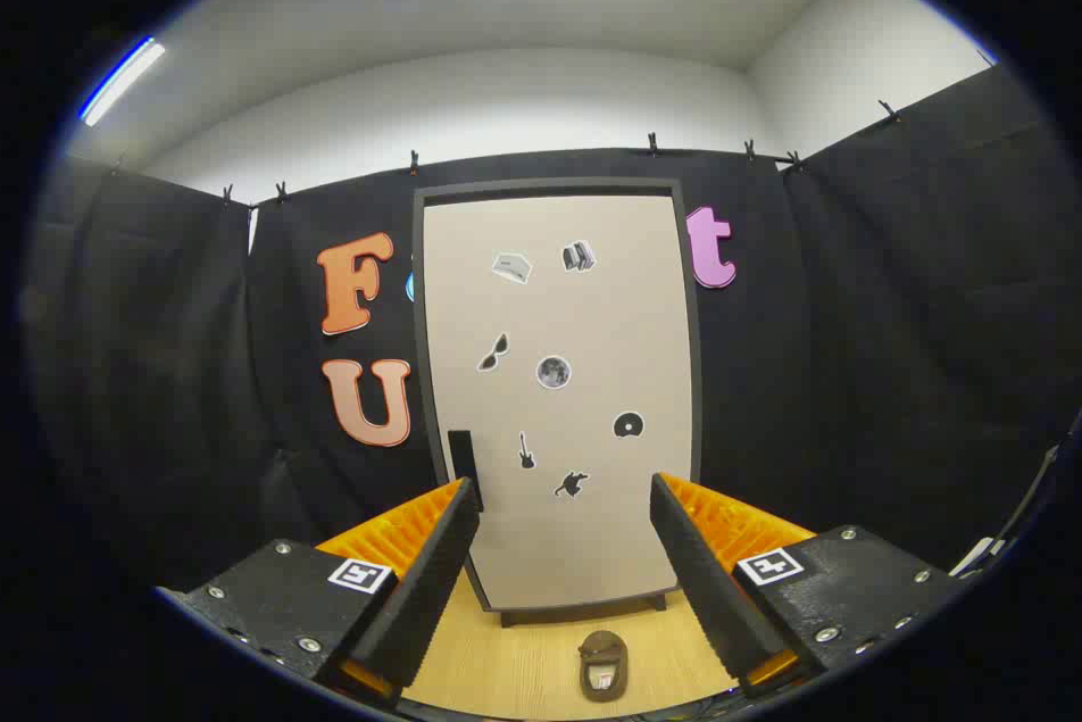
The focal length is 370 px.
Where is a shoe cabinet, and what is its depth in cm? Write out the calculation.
Position in the image: (559, 391)
Edges: (434, 404), (694, 381)
Span in pixels = √((694 − 434)² + (404 − 381)²) = 261 px
True span ≈ 34.5 cm
Distance from the camera = focal length × true span / span in pixels = 370 × 34.5 / 261 = 48.9 cm
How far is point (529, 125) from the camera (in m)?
1.183
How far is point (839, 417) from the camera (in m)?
0.865
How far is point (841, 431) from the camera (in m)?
0.846
